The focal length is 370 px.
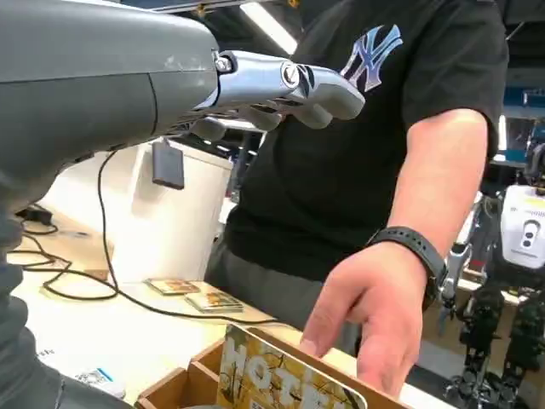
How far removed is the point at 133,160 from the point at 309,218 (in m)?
0.311

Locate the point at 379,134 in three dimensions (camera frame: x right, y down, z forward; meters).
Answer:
(0.176, -0.116, 0.612)

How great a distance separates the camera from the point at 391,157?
619mm

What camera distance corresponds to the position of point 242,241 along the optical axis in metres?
0.733

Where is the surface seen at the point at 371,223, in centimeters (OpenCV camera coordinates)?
(17.1, 3.3, 64.2)

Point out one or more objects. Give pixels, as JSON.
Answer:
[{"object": "yellow printed card", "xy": [280, 386]}]

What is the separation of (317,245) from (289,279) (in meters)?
0.079

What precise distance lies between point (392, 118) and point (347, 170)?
0.361 feet

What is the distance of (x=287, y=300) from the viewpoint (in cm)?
66.2

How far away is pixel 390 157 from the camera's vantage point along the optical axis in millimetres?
619

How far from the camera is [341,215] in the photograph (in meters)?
0.645

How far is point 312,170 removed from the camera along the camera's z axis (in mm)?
655

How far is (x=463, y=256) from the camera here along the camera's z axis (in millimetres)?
1920

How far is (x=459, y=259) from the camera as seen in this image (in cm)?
191.7

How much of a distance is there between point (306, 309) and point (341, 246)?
12.7 cm
